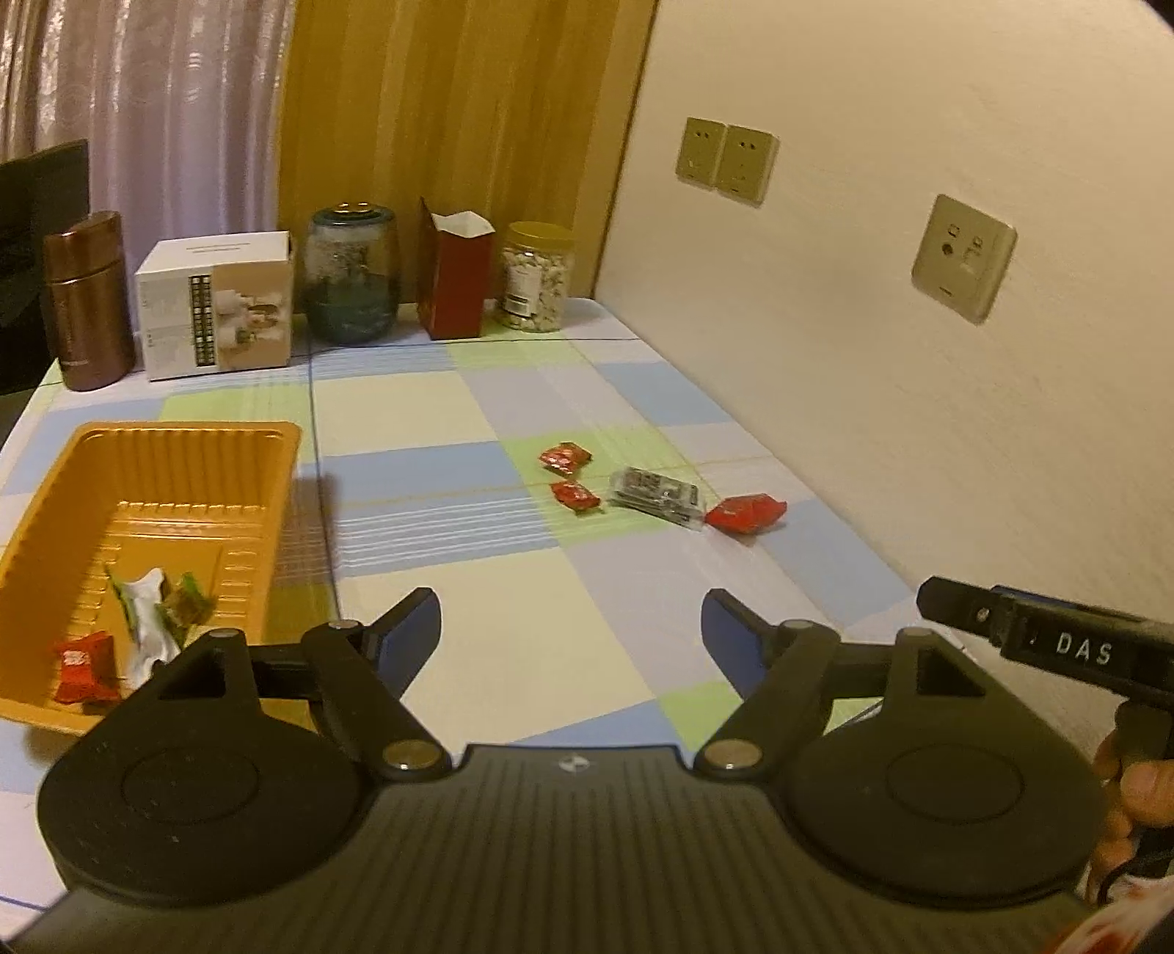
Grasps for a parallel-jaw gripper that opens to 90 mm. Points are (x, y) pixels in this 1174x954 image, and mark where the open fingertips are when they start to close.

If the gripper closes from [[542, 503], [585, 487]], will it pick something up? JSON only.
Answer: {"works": true}

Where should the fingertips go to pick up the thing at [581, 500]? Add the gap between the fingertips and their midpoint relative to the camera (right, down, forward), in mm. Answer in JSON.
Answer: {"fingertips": [[539, 481], [609, 523]], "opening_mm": 75, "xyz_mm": [2, 32, 467]}

